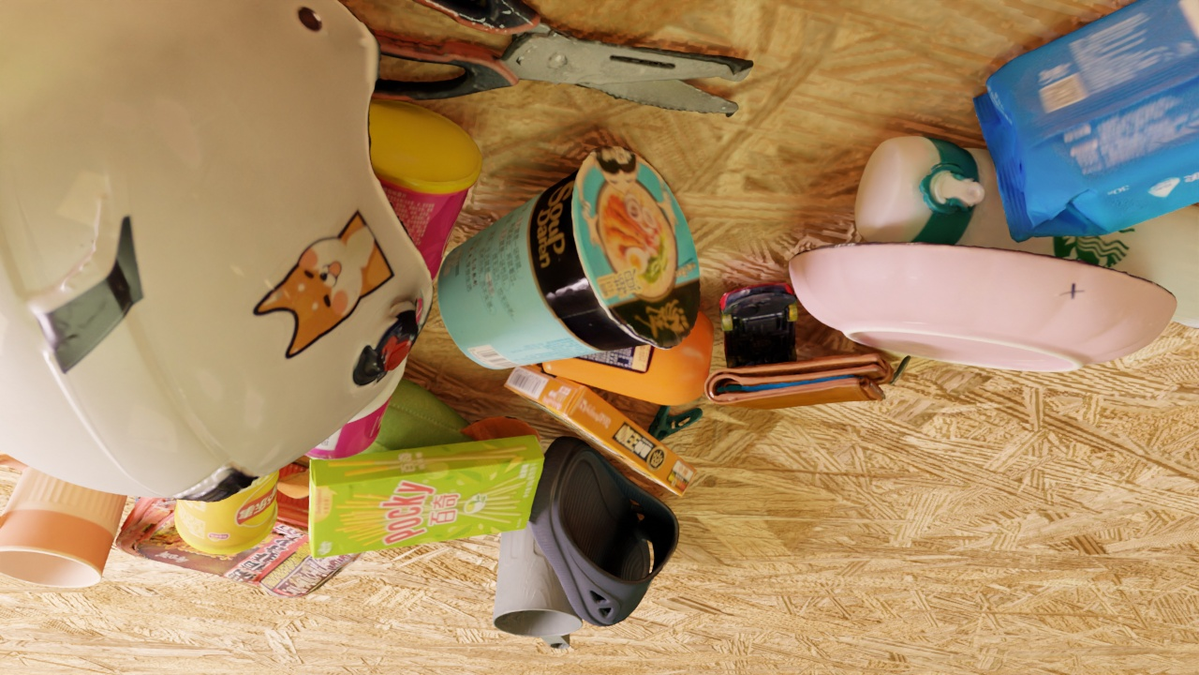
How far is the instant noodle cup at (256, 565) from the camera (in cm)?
75.9
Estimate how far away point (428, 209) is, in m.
0.44
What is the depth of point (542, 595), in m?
0.80
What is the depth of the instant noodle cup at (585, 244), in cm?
47.8
